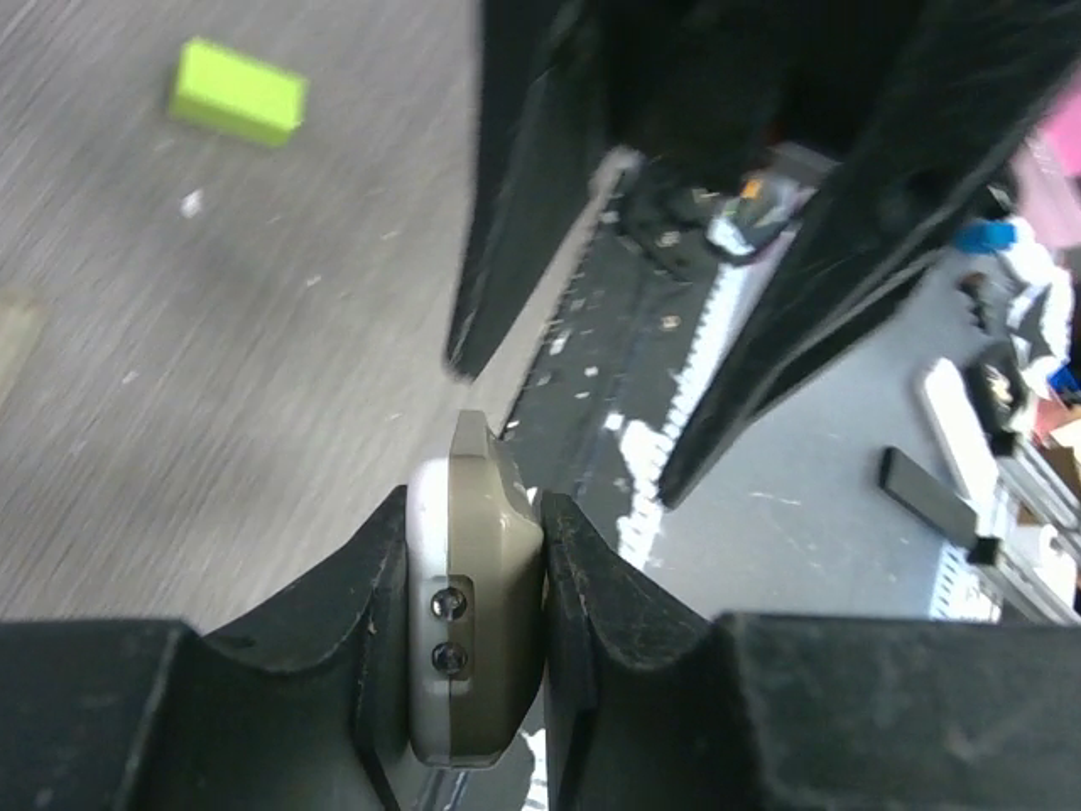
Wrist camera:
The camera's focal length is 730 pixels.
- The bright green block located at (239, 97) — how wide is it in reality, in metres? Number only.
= 0.034
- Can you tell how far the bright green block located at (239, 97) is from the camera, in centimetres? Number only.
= 31.6
